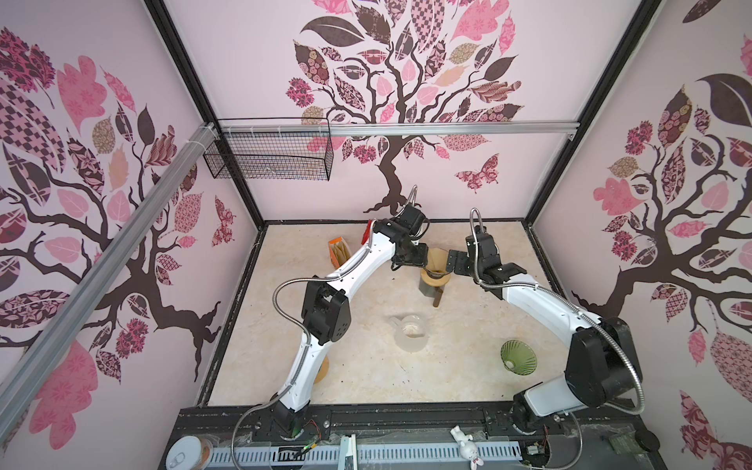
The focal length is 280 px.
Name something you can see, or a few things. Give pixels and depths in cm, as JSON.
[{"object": "frosted white glass pitcher", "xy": [411, 334], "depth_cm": 91.6}, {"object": "green glass dripper", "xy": [517, 357], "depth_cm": 84.4}, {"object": "black wire basket", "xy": [261, 149], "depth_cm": 96.5}]
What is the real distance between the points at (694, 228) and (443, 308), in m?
0.644
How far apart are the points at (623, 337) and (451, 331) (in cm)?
51.6
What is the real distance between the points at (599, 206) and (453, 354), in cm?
64.7
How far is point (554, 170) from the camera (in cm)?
106.5
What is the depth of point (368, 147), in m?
1.018
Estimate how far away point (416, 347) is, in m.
0.884
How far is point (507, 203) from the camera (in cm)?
123.8
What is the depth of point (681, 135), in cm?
64.7
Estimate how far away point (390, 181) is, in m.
1.143
